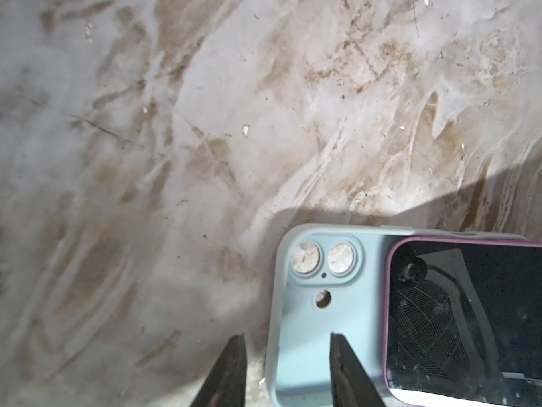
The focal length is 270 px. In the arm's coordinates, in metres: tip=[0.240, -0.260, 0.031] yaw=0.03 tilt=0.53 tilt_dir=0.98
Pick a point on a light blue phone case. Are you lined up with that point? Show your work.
Light blue phone case: pixel (302, 324)
Where the gripper would land: (271, 325)
Gap right in the picture ≈ 0.014 m
Gap up in the picture ≈ -0.001 m
Picture right, in the arm's axes = (cos(yaw), sin(yaw)) = (cos(0.03), sin(0.03)) = (1.000, 0.030)
Picture up, in the arm's axes = (-sin(yaw), cos(yaw)) = (-0.030, 1.000)
Move = gap right × picture right + gap up × picture up = 0.014 × (1.000, 0.030) + (-0.001) × (-0.030, 1.000) = (0.014, -0.001) m
Target = tip + move = (0.240, -0.260) + (0.014, -0.001) = (0.254, -0.261) m
Length of the move = √(0.014² + (-0.001)²) = 0.014 m
Lined up (within 0.02 m)? 0.014 < 0.02, so yes
